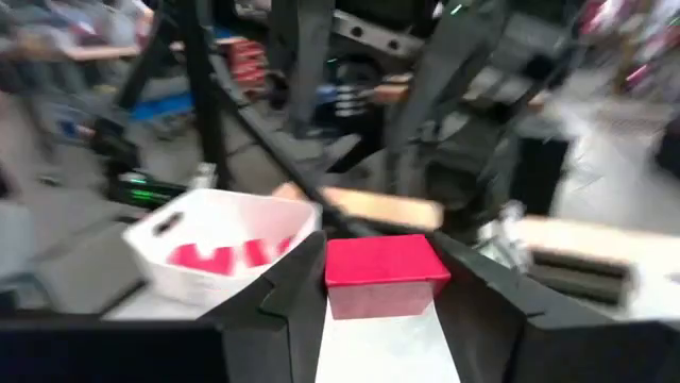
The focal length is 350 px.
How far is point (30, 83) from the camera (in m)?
2.338
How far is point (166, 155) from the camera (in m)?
2.926
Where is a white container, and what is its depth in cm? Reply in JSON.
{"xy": [225, 218], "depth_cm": 49.1}
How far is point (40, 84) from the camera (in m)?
2.342
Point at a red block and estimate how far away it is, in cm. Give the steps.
Position in the image: (388, 275)
Edges: (325, 280), (448, 272)
Size in the image = sqrt((448 - 325)**2 + (280 - 272)**2) = 123 px
Actual size ~ 3.1 cm
Depth = focal length * actual size / size in the image = 350 * 3.1 / 123 = 8.8 cm
